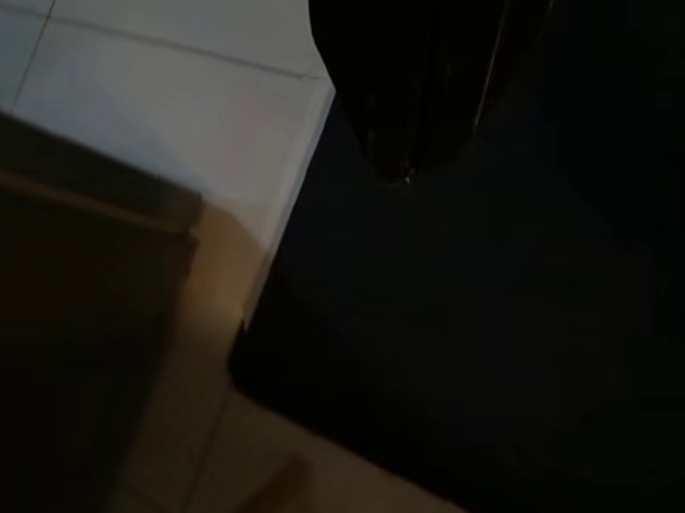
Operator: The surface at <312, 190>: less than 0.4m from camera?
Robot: no
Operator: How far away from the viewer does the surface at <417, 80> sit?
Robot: 0.077m
